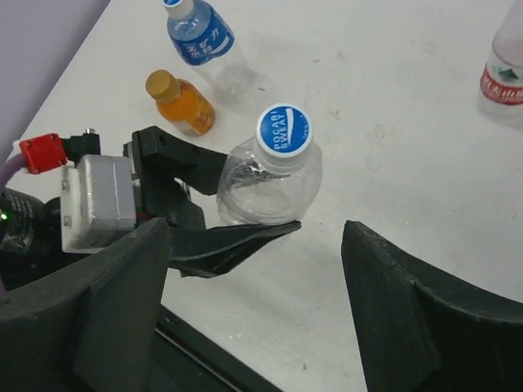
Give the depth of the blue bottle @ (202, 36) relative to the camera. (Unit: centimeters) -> 49.7
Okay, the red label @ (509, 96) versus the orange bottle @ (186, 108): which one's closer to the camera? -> red label
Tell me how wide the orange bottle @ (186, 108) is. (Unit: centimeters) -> 6.0
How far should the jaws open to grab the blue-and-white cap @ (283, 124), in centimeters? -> 2.7
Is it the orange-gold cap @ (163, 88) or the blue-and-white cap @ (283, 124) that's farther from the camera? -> orange-gold cap
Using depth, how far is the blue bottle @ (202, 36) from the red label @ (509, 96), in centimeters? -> 36.0
